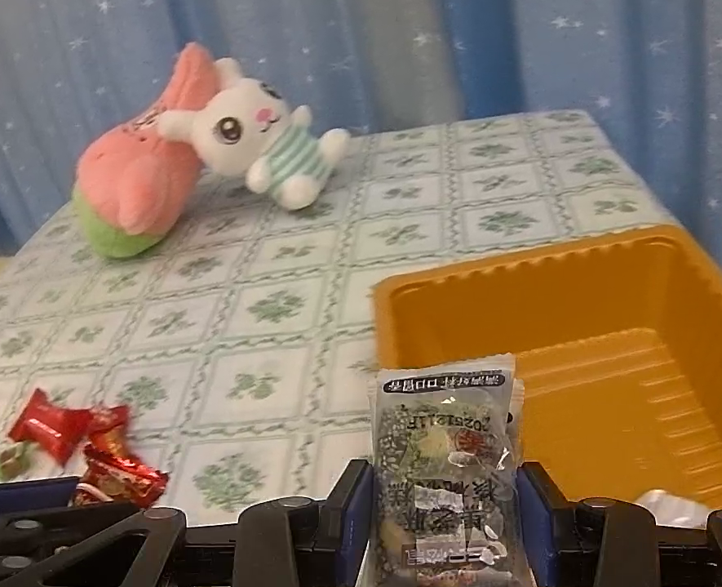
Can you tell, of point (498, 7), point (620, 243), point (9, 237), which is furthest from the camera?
point (9, 237)

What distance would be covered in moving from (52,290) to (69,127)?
1.951 feet

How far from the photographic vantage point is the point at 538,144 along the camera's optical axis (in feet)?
2.23

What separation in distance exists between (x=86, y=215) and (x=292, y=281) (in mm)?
270

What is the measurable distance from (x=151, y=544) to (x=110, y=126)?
113.2 cm

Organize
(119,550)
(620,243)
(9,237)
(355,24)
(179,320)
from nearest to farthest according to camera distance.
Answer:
(119,550), (620,243), (179,320), (355,24), (9,237)

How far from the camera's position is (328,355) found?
453 millimetres

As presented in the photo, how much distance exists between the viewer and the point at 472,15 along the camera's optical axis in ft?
2.54

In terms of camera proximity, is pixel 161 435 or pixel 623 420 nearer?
pixel 623 420

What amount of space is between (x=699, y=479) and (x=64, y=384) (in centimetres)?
50.5

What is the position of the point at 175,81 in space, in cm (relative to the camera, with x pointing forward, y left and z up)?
(63.2, 21.0, 23.5)

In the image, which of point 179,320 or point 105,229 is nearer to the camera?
point 179,320

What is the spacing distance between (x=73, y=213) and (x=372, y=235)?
1.771 feet

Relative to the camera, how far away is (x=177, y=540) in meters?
0.08

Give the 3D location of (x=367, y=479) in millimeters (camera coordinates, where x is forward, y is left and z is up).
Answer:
(132, -1, -41)

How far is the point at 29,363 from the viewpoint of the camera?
0.54m

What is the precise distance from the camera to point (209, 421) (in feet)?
1.40

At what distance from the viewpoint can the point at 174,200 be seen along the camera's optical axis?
0.64m

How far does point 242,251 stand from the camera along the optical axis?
61.6 centimetres

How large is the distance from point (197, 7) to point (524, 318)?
2.735 ft

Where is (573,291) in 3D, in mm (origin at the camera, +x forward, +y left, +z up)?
(392, -141, 2)

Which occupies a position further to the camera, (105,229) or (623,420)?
(105,229)

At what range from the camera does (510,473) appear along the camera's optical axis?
5.15 inches
